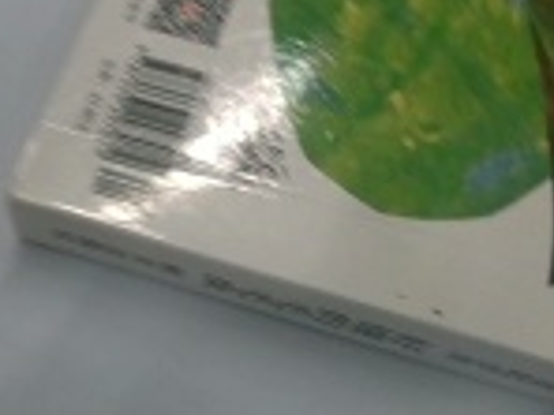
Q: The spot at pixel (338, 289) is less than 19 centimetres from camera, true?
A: yes
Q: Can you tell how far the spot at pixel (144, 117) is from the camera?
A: 14.5 centimetres
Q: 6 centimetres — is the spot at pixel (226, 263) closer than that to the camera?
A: no
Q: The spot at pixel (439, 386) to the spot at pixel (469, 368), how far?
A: 0.6 centimetres
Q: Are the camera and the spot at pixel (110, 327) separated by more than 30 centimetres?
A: no
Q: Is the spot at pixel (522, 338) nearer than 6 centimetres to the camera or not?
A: no
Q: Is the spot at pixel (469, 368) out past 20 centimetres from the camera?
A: no
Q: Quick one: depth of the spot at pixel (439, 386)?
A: 15.0 centimetres
